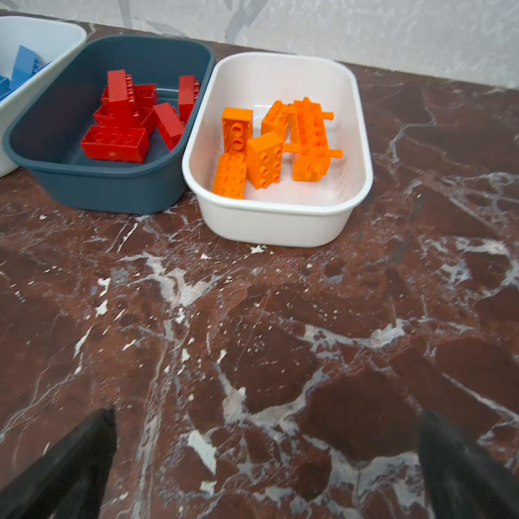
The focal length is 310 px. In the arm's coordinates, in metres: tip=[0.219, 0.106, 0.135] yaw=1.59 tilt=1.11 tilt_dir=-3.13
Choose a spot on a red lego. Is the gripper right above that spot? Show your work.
Red lego: pixel (108, 143)
Going straight down, the gripper lands at: (257, 462)
Offset right in the picture ≈ -0.170 m
Offset up in the picture ≈ 0.286 m
Picture right, in the arm's axes = (cos(yaw), sin(yaw)) = (cos(1.59), sin(1.59)) = (-0.019, 1.000)
Picture up, in the arm's axes = (-sin(yaw), cos(yaw)) = (-1.000, -0.019)
Move = offset right · picture right + offset up · picture up = -0.170 · (-0.019, 1.000) + 0.286 · (-1.000, -0.019) = (-0.283, -0.175) m
Goal = tip + move = (0.219, 0.106) + (-0.283, -0.175) = (-0.064, -0.069) m
Length of the move = √((-0.283)² + (-0.175)²) = 0.333 m
Lined up (within 0.02 m)? 0.333 ≥ 0.02, so no
